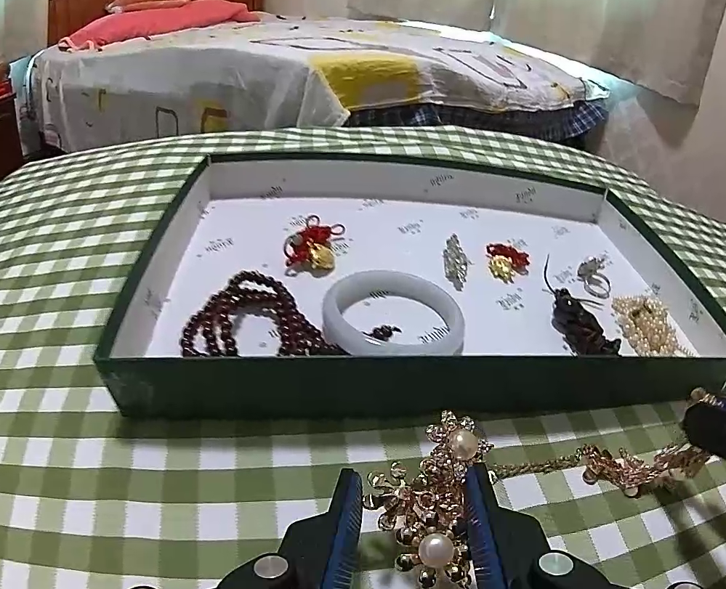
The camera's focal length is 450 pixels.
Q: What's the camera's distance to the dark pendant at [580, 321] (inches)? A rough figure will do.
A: 9
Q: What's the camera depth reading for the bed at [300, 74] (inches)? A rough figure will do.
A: 22
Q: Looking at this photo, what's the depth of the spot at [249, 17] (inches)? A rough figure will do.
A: 76
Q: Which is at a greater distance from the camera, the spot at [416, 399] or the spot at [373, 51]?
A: spot at [373, 51]
